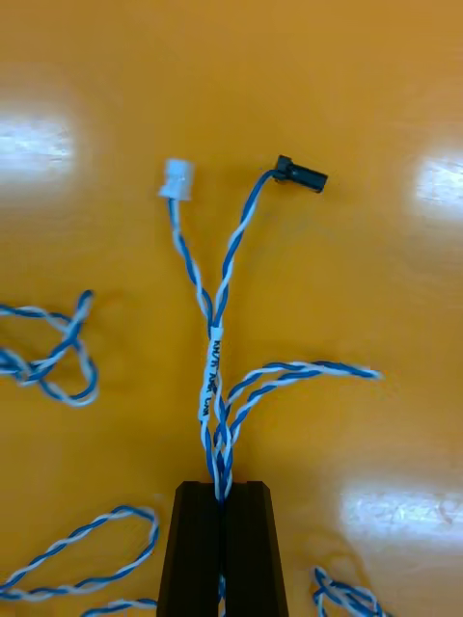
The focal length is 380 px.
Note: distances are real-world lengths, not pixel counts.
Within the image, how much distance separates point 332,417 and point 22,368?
0.081 metres

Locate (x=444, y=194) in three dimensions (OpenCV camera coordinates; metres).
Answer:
(0.050, -0.026, 0.086)

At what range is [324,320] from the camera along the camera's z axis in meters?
0.094

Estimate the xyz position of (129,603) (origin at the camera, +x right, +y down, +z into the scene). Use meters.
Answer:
(-0.030, 0.093, 0.119)

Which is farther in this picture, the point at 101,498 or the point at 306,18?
the point at 101,498

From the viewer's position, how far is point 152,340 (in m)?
0.096

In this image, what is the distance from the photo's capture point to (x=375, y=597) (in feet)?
0.380

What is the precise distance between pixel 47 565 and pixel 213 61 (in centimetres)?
14.6

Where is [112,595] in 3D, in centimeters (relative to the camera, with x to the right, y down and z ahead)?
(-3.5, 9.0, 11.8)

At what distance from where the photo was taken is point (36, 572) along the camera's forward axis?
0.116m

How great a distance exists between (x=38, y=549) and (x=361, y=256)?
12.5 centimetres

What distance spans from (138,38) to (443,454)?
4.98 inches

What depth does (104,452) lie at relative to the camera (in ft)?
0.345

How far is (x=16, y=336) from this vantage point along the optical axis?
0.312 ft

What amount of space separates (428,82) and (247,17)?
0.041 meters

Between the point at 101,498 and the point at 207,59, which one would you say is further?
the point at 101,498

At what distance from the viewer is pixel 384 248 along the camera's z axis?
8.9cm

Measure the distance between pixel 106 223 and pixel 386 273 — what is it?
0.067 meters

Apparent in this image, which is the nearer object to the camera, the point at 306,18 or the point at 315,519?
the point at 306,18

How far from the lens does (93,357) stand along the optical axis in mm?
98

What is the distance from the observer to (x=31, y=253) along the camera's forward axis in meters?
0.091
